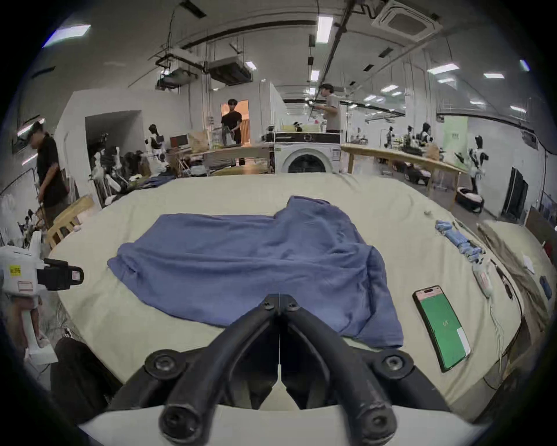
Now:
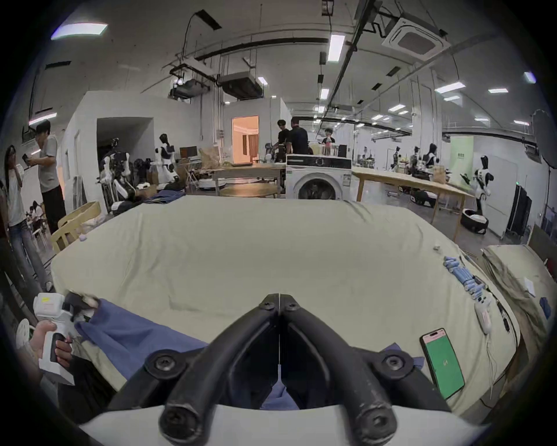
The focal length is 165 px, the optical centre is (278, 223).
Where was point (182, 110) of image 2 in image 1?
[170, 100]
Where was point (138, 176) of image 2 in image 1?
[130, 169]
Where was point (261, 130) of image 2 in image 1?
[252, 115]
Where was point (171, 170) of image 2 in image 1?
[162, 159]
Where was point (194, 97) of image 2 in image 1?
[181, 86]
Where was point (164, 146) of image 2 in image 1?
[153, 137]
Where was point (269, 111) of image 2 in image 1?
[259, 96]
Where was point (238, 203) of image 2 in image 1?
[227, 180]
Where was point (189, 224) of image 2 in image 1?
[178, 201]
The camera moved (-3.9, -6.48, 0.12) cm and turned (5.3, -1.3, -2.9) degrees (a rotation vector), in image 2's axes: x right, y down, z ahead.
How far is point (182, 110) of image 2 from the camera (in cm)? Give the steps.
Same point in image 1: (170, 100)
Lens distortion: too large to triangulate
Estimated depth ≈ 421.7 cm
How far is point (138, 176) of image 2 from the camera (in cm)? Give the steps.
Same point in image 1: (130, 169)
Lens distortion: too large to triangulate
Estimated depth ≈ 332.6 cm
